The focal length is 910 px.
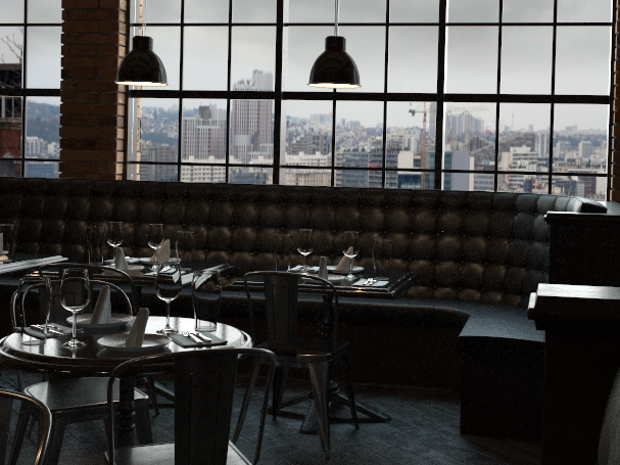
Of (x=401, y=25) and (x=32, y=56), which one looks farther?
(x=32, y=56)

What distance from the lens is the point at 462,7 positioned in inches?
255

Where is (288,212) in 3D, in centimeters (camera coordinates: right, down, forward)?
(-15, -14, 632)

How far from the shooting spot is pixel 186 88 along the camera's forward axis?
7079mm

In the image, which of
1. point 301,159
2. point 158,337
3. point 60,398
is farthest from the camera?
point 301,159

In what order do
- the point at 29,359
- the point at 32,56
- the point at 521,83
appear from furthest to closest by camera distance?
the point at 32,56 → the point at 521,83 → the point at 29,359

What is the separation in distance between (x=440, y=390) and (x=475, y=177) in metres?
1.76

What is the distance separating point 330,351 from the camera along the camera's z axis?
4.42 meters

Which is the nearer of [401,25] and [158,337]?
[158,337]

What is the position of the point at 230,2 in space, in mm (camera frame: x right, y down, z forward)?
(-608, -1758, 6931)

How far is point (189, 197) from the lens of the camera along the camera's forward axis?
21.4 feet

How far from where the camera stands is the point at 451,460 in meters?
4.23

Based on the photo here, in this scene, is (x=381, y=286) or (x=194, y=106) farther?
(x=194, y=106)

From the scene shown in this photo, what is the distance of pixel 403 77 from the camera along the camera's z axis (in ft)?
21.8

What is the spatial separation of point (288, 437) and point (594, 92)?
11.1 feet

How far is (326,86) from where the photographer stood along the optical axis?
4.96 metres

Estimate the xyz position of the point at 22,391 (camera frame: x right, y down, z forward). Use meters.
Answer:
(-1.08, 0.60, 3.59)

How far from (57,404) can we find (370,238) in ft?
10.1

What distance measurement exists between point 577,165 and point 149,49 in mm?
3123

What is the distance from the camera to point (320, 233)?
6238mm

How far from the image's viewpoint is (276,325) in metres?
4.30

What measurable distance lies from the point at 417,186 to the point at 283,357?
8.76 feet

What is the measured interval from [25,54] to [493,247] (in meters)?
4.09
